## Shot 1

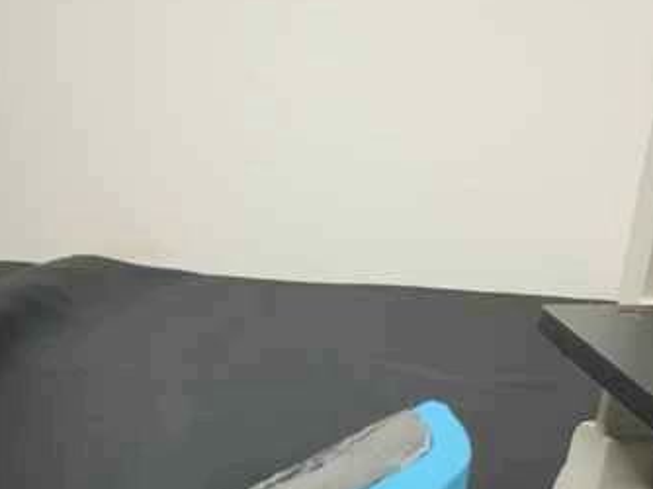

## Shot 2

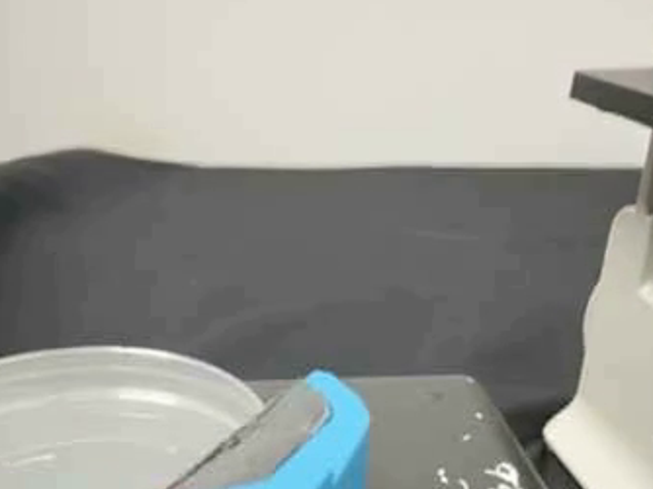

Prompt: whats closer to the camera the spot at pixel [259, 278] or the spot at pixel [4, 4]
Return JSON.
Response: {"answer": "spot at pixel [259, 278]"}

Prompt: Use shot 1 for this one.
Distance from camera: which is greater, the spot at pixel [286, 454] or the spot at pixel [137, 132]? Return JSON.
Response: {"answer": "spot at pixel [137, 132]"}

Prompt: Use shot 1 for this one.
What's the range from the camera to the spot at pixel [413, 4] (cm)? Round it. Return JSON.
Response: {"answer_cm": 107}

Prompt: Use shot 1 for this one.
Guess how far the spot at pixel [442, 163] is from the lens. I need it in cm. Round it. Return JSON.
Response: {"answer_cm": 113}

